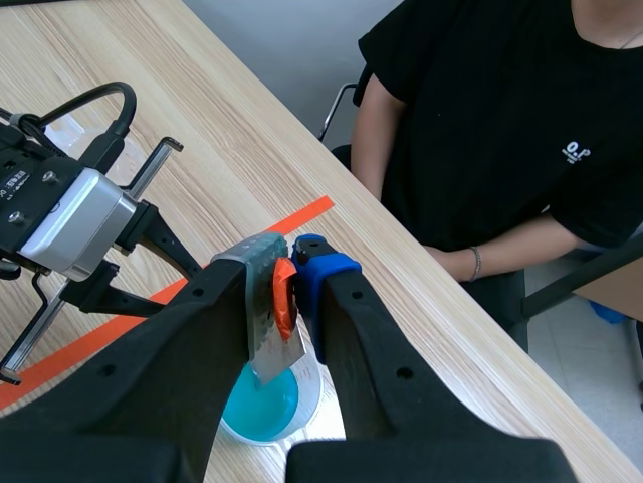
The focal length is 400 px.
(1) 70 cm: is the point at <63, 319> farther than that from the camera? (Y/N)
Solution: N
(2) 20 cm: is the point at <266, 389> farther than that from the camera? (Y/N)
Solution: Y
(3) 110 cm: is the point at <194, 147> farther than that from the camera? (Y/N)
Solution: N
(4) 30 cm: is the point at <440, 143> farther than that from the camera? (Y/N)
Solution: Y
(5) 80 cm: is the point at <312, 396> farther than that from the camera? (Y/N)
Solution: N
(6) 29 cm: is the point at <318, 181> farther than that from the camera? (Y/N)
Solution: Y
